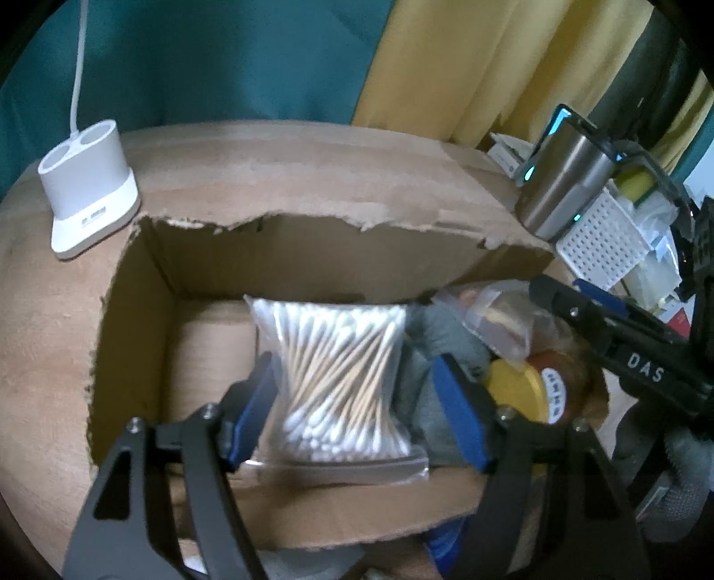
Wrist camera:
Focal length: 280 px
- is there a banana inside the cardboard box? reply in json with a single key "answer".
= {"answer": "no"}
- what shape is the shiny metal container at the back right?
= roughly cylindrical
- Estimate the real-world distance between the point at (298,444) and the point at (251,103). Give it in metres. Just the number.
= 0.381
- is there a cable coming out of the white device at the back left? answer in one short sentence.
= yes, a white cable comes out of the top of it.
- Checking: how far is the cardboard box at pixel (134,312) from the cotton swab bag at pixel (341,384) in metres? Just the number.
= 0.107
